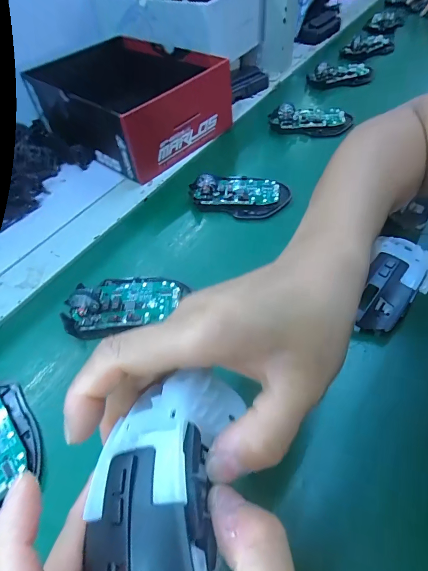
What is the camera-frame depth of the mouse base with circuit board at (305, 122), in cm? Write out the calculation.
Edge pixels: (268, 116), (353, 125)
Real span parallel to the image plane ≈ 12.4 cm
Apparent span = √((353 - 268)² + (125 - 116)²) = 85 px
Focal length ≈ 340 px
Distance = focal length · real span / apparent span = 340 · 12.4 / 85 = 49.6 cm
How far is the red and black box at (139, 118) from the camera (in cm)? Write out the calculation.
Edge pixels: (23, 80), (231, 80)
Real span parallel to the image plane ≈ 31.1 cm
Apparent span = 231 - 23 = 208 px
Distance = focal length · real span / apparent span = 340 · 31.1 / 208 = 50.8 cm
